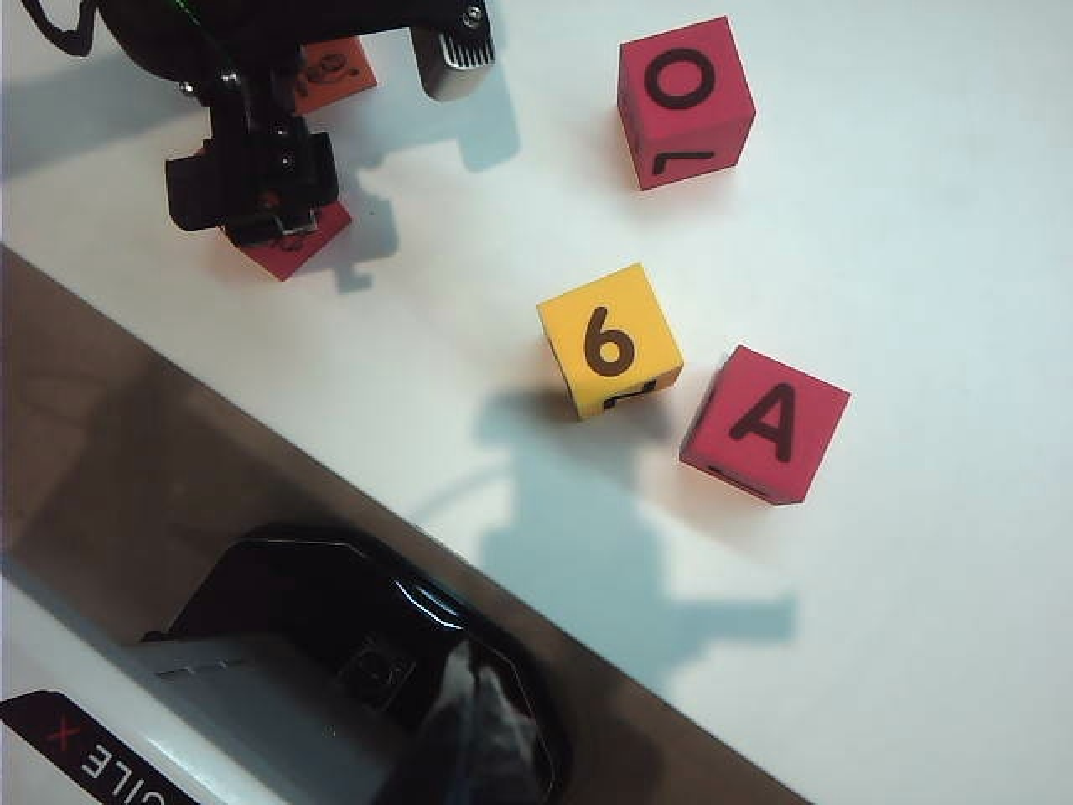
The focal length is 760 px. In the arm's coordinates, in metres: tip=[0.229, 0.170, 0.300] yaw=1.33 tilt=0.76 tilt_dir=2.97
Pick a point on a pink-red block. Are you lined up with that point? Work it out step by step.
Pink-red block: pixel (768, 418)
Where the gripper would land if it went straight down: (568, 597)
Gap right in the picture ≈ 0.085 m
Gap up in the picture ≈ 0.078 m
Picture right, in the arm's axes = (cos(yaw), sin(yaw)) = (cos(1.33), sin(1.33)) = (0.238, 0.971)
Picture up, in the arm's axes = (-sin(yaw), cos(yaw)) = (-0.971, 0.238)
Move = gap right × picture right + gap up × picture up = 0.085 × (0.238, 0.971) + 0.078 × (-0.971, 0.238) = (-0.056, 0.101) m
Target = tip + move = (0.229, 0.170) + (-0.056, 0.101) = (0.173, 0.271) m
Length of the move = √((-0.056)² + 0.101²) = 0.115 m
Lined up (within 0.02 m)? 0.115 ≥ 0.02, so no
